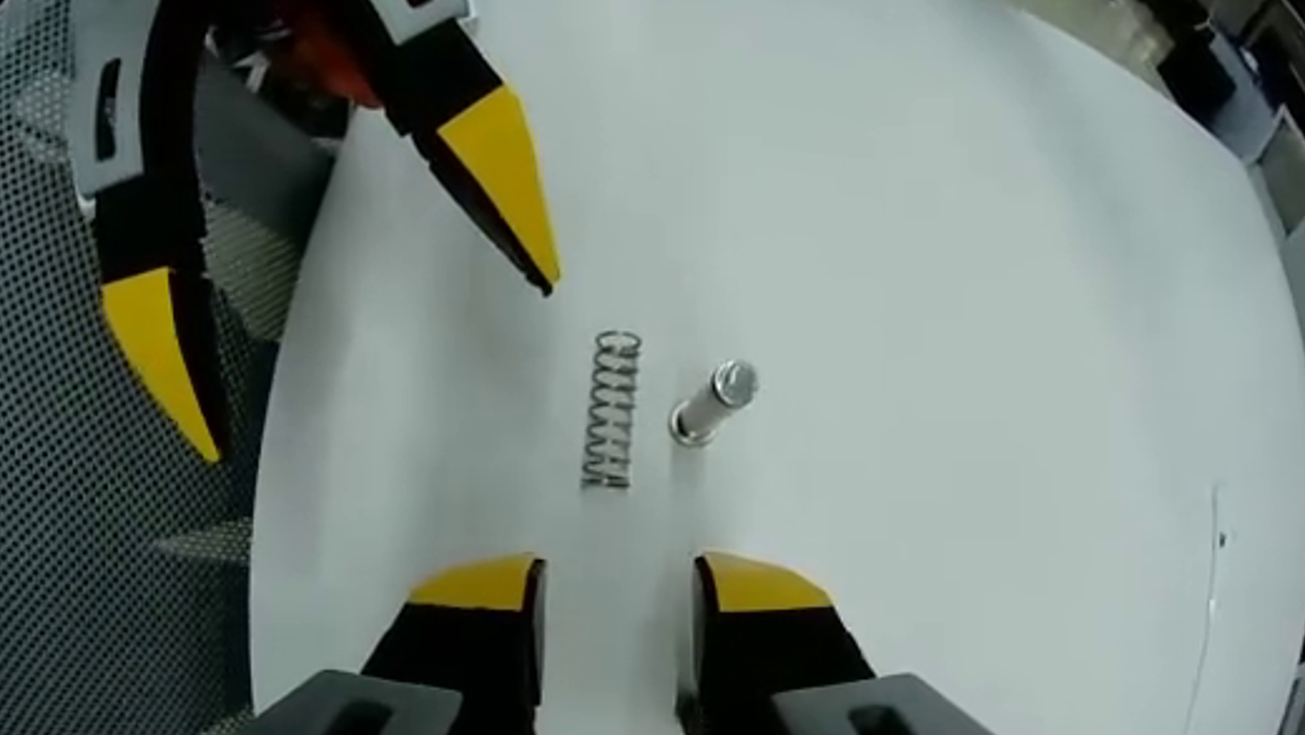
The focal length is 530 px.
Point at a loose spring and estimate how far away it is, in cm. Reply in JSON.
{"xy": [611, 410], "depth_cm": 18.2}
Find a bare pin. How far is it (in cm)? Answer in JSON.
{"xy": [711, 405], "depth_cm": 13.3}
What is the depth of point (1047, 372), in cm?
19.0
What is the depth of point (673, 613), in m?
0.158
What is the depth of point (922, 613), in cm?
15.4
